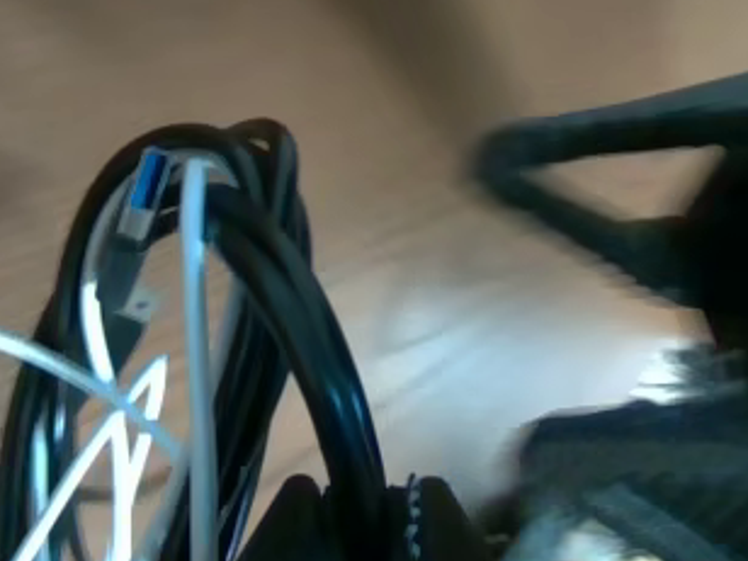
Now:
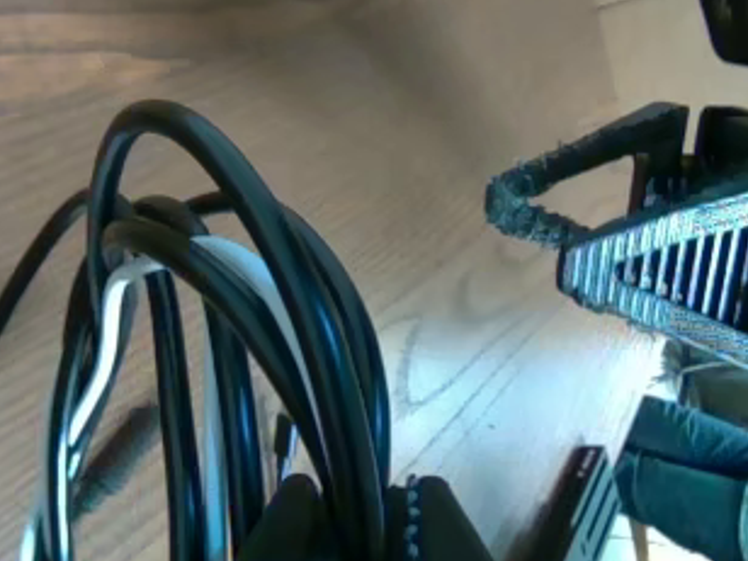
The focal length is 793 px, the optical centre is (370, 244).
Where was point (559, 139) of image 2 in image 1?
[601, 113]
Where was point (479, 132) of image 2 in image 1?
[514, 85]
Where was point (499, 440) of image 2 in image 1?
[473, 404]
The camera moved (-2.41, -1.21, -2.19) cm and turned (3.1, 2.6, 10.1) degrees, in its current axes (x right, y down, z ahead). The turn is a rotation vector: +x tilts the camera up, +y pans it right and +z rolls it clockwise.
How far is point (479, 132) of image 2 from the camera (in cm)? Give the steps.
Same point in image 1: (514, 85)
Lens distortion: small
Corrected for the turn = (514, 85) rotated by (-3.1, -2.6, -10.1) degrees = (450, 111)
Disparity in x = 450 − 479 = -29 px
Pixels from centre = 450 − 370 = 80 px
Depth = (focal length × move right − pixels from centre × move ahead) / disparity = (793 × (-2.41) − 80 × (-2.19)) / (-29) = (-1911.13 − (-175.2)) / (-29) = -1735.93 / (-29) = 59.9 cm
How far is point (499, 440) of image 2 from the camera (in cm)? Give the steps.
Same point in image 1: (473, 404)
Lens distortion: small
Corrected for the turn = (473, 404) rotated by (-3.1, -2.6, -10.1) degrees = (468, 430)
Disparity in x = 468 − 499 = -31 px
Pixels from centre = 468 − 370 = 98 px
Depth = (focal length × move right − pixels from centre × move ahead) / disparity = (793 × (-2.41) − 98 × (-2.19)) / (-31) = (-1911.13 − (-214.62)) / (-31) = -1696.51 / (-31) = 54.7 cm
